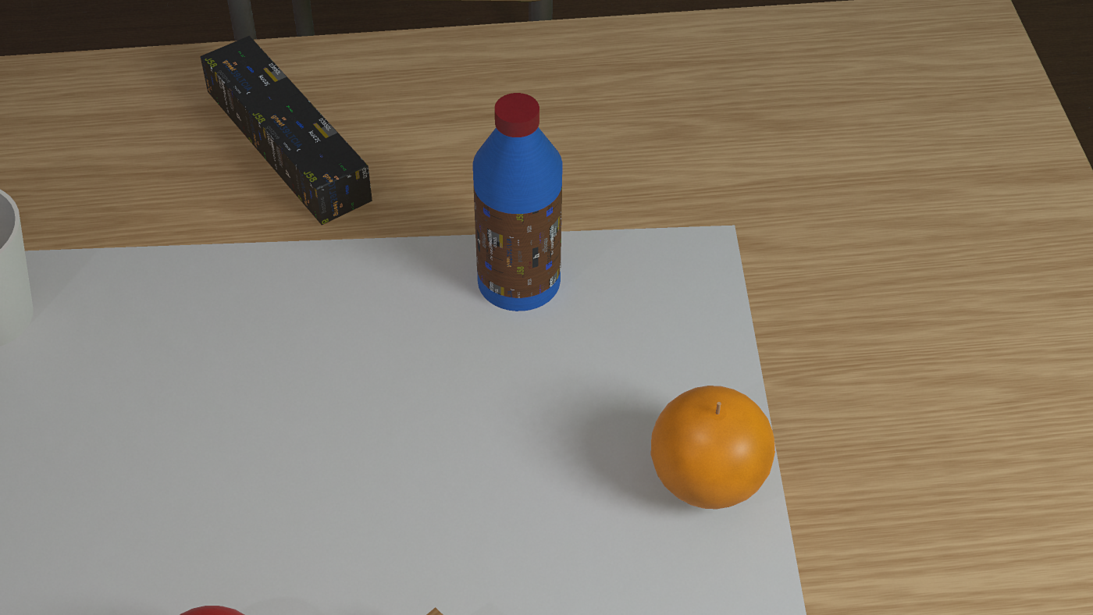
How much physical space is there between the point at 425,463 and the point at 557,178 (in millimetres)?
215

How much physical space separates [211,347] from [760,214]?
431mm

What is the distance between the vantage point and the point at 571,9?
261.3 cm

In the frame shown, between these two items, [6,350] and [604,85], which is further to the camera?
[604,85]

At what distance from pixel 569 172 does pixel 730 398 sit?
309 millimetres

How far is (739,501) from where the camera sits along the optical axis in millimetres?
1011

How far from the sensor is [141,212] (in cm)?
121.5

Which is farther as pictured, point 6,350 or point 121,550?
point 6,350

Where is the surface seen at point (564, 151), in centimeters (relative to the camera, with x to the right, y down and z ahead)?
(1.5, -12.6, 126.3)

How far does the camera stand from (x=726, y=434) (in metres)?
0.99

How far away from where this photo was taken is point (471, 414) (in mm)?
1089

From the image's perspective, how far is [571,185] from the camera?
1.24 meters

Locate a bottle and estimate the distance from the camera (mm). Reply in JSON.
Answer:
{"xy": [518, 208], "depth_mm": 1069}

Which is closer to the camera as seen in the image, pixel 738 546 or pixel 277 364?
pixel 738 546

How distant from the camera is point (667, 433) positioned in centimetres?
100.3

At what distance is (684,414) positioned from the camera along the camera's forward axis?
1.00m

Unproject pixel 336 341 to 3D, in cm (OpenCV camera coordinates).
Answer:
(-15.2, 2.5, 113.1)

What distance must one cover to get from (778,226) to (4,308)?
576 mm
